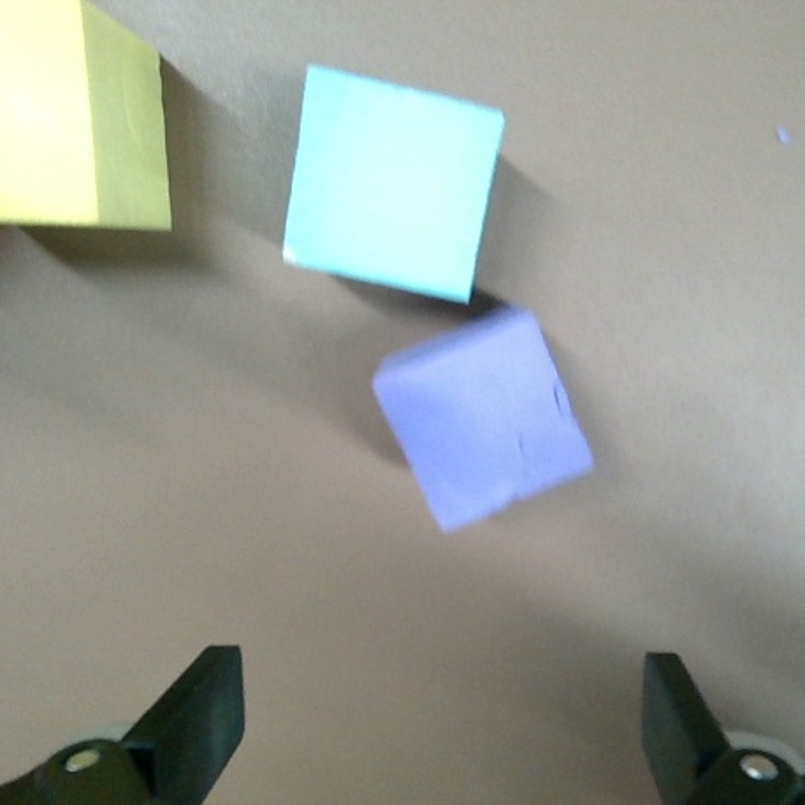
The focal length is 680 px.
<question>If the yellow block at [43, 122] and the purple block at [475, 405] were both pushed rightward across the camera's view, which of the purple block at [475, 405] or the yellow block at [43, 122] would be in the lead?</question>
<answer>the purple block</answer>
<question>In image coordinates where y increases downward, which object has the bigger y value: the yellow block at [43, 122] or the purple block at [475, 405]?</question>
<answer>the purple block</answer>
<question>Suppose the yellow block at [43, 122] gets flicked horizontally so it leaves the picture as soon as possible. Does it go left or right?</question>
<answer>left</answer>
